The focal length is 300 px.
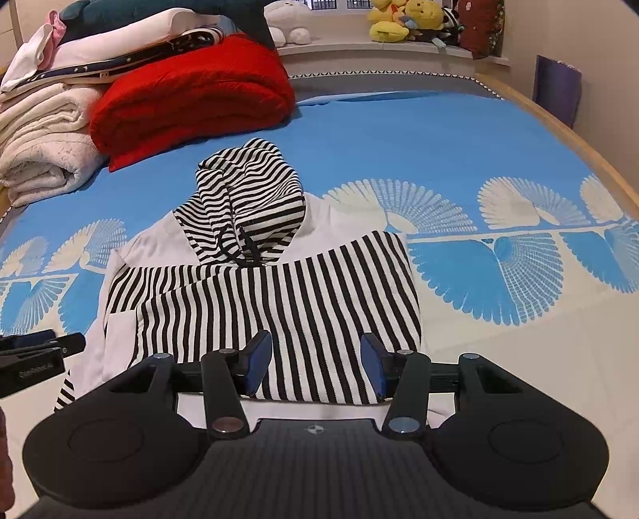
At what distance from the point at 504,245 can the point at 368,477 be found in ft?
1.476

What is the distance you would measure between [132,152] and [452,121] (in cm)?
90.3

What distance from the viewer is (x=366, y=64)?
100.7cm

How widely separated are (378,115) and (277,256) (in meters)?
0.546

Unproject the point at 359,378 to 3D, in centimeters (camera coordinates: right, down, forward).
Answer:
(4.4, 11.4, 29.4)

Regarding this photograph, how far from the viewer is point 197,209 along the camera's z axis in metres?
0.506

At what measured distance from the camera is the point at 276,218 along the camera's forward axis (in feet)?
1.361

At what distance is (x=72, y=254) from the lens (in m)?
0.494

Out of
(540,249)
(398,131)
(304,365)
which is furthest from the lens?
(398,131)

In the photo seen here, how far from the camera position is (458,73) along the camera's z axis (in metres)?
1.007

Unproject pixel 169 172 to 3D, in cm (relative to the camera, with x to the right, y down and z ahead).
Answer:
(-35.8, -23.4, 64.2)

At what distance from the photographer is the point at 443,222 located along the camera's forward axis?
0.438 m

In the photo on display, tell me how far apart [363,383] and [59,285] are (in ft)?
1.927

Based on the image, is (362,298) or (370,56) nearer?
(362,298)

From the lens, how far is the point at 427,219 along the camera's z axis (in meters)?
0.444

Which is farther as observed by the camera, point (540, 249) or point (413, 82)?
point (413, 82)

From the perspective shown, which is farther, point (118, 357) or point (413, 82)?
point (413, 82)

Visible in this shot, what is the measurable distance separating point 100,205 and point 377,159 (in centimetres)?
67.2

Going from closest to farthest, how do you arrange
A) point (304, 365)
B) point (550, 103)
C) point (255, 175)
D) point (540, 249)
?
point (304, 365) → point (540, 249) → point (255, 175) → point (550, 103)

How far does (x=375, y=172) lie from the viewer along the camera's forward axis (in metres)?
0.541

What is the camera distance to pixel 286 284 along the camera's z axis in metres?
0.380

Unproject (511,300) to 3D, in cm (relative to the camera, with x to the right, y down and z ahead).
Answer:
(25.4, 4.2, 33.0)

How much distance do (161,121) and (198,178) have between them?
30.8cm
